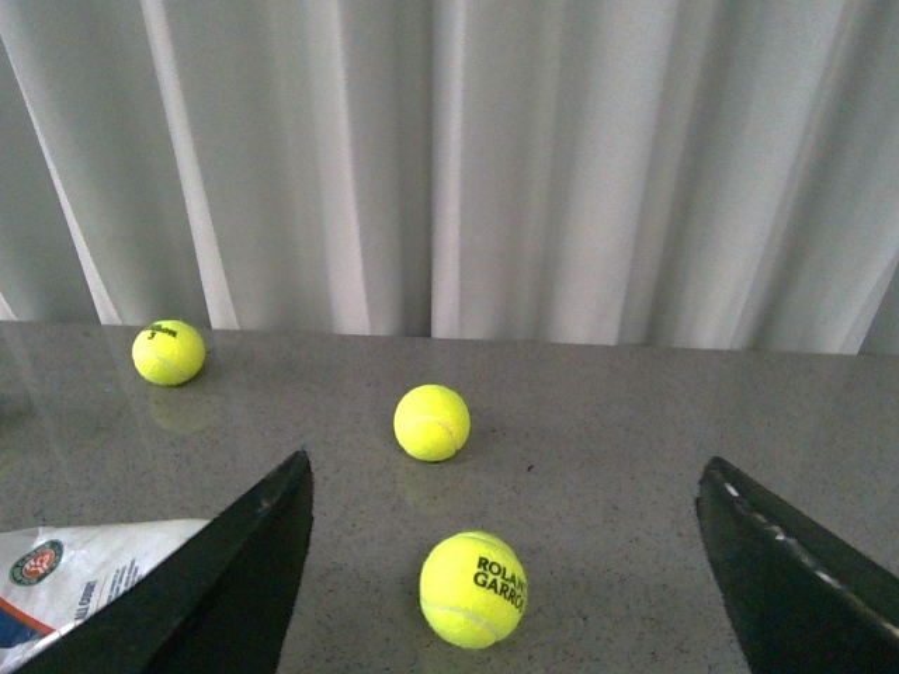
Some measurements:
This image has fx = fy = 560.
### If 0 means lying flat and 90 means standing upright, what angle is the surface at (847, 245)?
Roughly 82°.

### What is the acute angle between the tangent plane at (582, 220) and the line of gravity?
Roughly 4°.

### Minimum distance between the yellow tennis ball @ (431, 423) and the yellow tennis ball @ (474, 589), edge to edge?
Roughly 12.4 cm.

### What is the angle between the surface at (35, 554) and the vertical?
Roughly 69°.

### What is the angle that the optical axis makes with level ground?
Roughly 28°.

